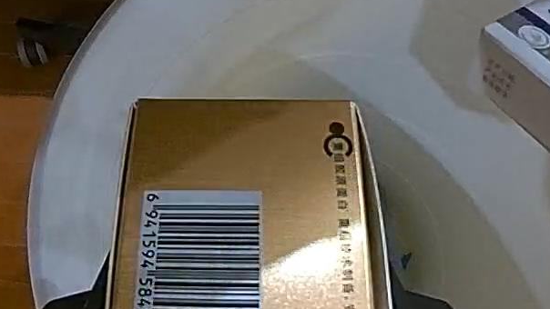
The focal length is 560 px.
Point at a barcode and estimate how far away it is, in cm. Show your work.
Location: (196, 297)
Edges: (137, 275), (259, 275)
Apparent size = 259 - 137 = 122 px
Real size ≈ 1.8 cm
Depth = focal length · real size / apparent size = 560 · 1.8 / 122 = 8.3 cm
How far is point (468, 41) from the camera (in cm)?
24.2
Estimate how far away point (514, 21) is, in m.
0.103
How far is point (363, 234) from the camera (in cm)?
8.3
